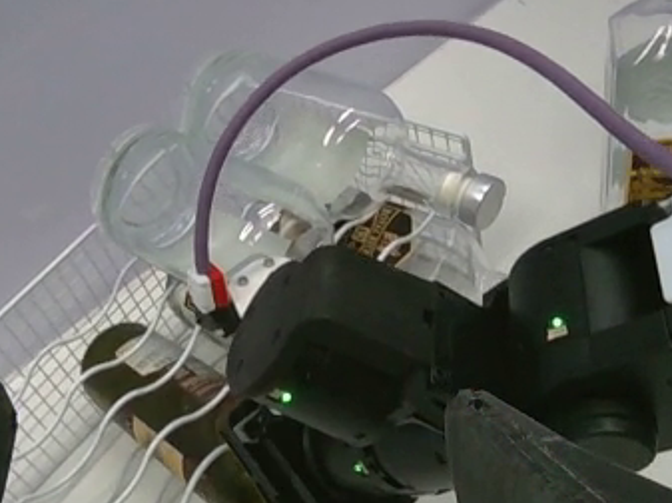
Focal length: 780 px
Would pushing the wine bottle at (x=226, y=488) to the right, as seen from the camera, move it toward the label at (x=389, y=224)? yes
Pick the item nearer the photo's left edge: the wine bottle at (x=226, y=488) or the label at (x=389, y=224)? the wine bottle
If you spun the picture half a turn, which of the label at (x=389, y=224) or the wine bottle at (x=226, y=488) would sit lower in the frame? the label
